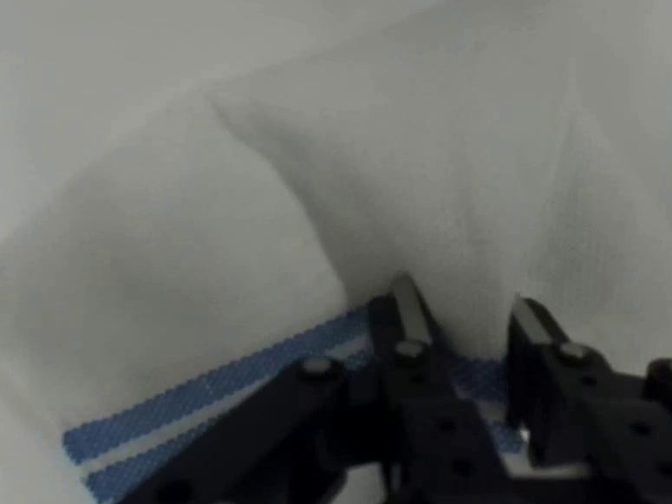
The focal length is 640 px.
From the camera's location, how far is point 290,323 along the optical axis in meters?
0.165

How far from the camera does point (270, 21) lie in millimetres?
156

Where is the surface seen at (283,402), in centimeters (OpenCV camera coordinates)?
(-0.9, 2.6, 10.9)

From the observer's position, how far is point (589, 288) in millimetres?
169

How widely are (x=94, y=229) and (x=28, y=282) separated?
0.023 m

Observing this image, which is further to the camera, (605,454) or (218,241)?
(218,241)

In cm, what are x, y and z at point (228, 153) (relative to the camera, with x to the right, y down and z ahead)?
(-2.7, -2.4, 15.7)

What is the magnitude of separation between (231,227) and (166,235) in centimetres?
1.6

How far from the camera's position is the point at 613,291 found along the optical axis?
16.9cm

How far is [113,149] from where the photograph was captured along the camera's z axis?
15.8cm

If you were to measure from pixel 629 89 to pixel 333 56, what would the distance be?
3.14 inches

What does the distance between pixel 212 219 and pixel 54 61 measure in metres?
0.053

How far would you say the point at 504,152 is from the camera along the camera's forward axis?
15.2 cm

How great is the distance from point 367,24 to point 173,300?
3.34 inches

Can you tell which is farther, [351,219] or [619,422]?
[351,219]

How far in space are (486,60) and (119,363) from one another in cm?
12.1

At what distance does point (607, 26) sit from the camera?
6.43 inches

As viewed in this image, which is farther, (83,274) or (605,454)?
(83,274)

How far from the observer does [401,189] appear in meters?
0.151

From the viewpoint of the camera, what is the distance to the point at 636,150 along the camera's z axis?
173 millimetres

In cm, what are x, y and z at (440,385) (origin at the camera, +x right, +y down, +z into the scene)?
(1.8, 2.4, 11.3)
